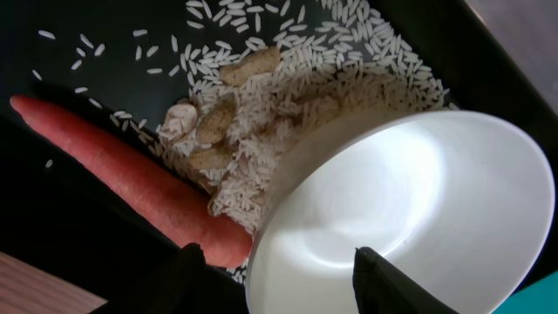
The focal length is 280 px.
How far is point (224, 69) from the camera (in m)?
0.13
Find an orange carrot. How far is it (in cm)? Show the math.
Pixel: (159, 196)
Endpoints: (42, 101), (241, 261)
Span in the image = √((241 - 42)² + (261 - 101)²) = 255 px
Physical span ≈ 12.1 cm
Depth = focal length · physical span / span in the image = 280 · 12.1 / 255 = 13.3 cm
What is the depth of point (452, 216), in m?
0.14
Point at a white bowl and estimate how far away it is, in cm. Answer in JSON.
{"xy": [425, 187], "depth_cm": 13.9}
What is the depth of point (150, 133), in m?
0.14
